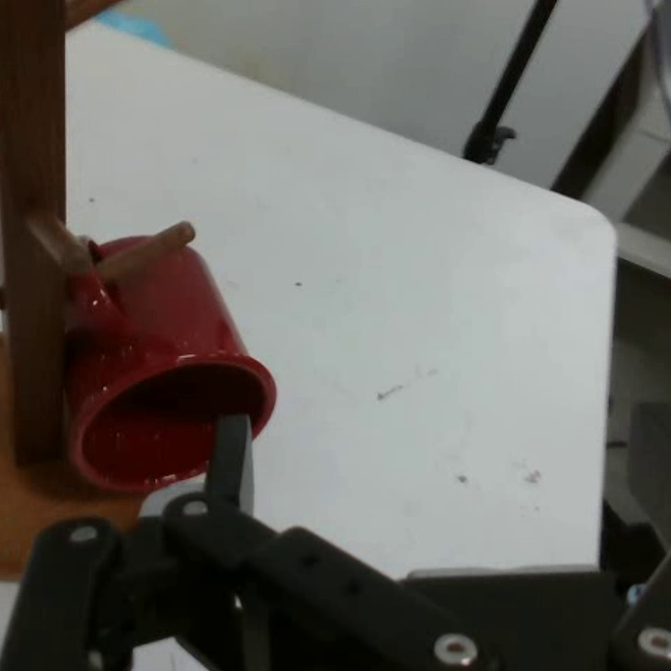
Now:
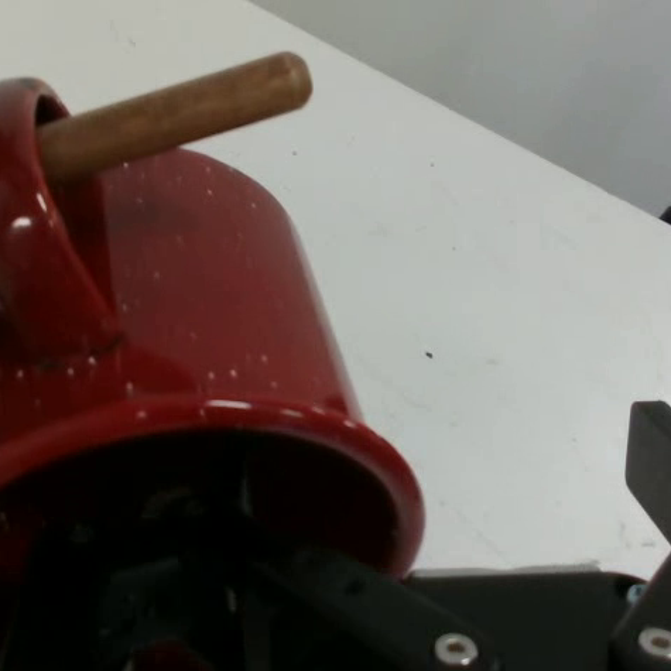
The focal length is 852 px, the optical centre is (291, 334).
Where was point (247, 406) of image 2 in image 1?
[194, 355]
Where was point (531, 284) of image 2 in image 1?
[362, 222]
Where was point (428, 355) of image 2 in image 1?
[298, 284]
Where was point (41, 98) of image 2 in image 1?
[89, 244]
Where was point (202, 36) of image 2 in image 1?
[115, 75]
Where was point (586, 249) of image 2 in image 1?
[399, 188]
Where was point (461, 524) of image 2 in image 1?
[324, 381]
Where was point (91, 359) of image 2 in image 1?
[130, 347]
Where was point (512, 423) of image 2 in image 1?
[352, 317]
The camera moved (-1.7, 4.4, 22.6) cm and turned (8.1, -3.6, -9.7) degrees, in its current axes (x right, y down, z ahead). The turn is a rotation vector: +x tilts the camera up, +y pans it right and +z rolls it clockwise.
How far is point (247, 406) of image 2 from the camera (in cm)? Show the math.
In image 1: (194, 355)
Lens distortion: small
Without the rotation = (194, 355) rotated by (-8.1, 3.6, 9.7) degrees = (234, 463)
Shift in y = 463 - 406 = 57 px
Pixels from centre = 463 - 334 = 129 px
Depth = (focal length * move down - pixels from centre * move ahead) / shift = (852 * 4.4 - 129 * 22.6) / 57 = (3748.8 - 2915.4) / 57 = 833.4 / 57 = 14.6 cm
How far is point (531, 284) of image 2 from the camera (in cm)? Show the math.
In image 1: (362, 222)
Lens distortion: small
Without the rotation = (362, 222) rotated by (-8.1, 3.6, 9.7) degrees = (423, 360)
Shift in x = 423 - 531 = -108 px
Pixels from centre = 423 - 291 = 132 px
Depth = (focal length * move right - pixels from centre * move ahead) / shift = (852 * (-1.7) - 132 * 22.6) / (-108) = (-1448.4 - 2983.2) / (-108) = -4431.6 / (-108) = 41.0 cm
